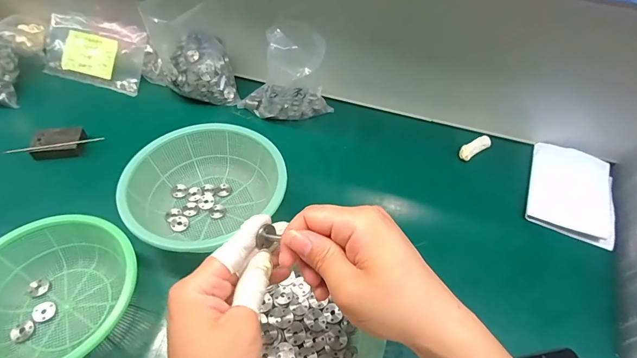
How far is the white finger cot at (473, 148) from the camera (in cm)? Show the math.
Opposite edges: (459, 157), (489, 137)
Actual size ~ 5.6 cm
Size in pixels = sqrt((489 - 459)**2 + (157 - 137)**2) = 36 px
Focal length ~ 370 px
Depth = focal length * actual size / size in pixels = 370 * 5.6 / 36 = 57.6 cm
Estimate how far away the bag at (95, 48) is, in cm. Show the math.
Opposite edges: (44, 46), (145, 46)
Actual size ~ 17.2 cm
Size in pixels = 145 - 44 = 101 px
Depth = focal length * actual size / size in pixels = 370 * 17.2 / 101 = 63.0 cm
